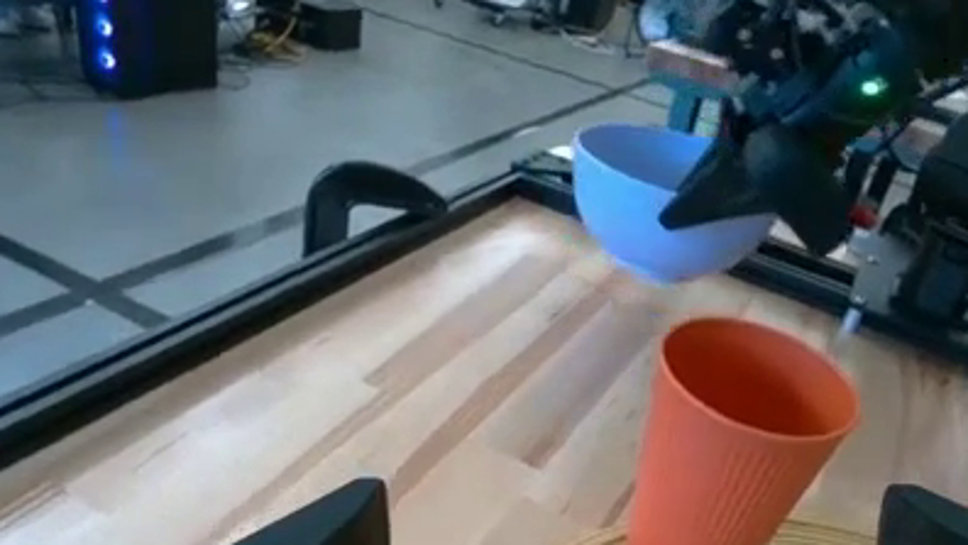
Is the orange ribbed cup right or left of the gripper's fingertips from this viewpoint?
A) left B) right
B)
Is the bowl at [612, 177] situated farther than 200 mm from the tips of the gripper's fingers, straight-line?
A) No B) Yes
B)
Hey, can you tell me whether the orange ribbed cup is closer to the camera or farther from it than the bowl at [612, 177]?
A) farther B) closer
B)
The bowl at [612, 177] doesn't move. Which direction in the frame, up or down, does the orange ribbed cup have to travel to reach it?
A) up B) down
A)
